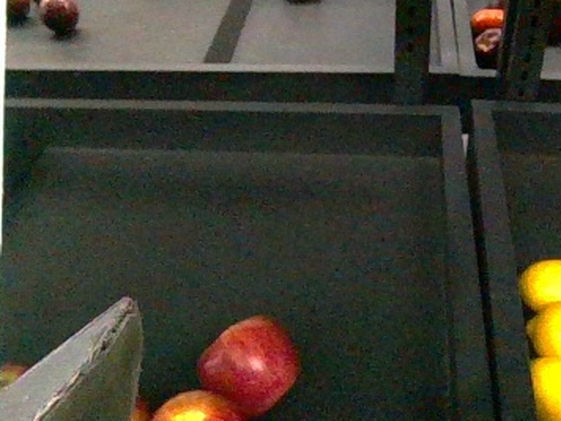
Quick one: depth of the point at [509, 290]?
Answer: Approximately 56.0 centimeters.
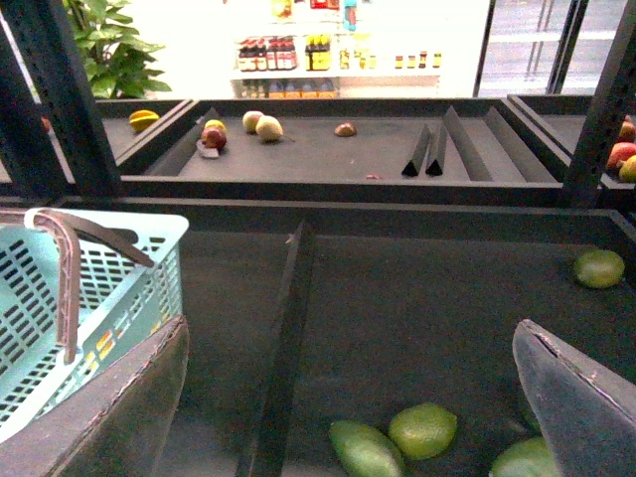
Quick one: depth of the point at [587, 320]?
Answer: Approximately 63.3 centimeters.
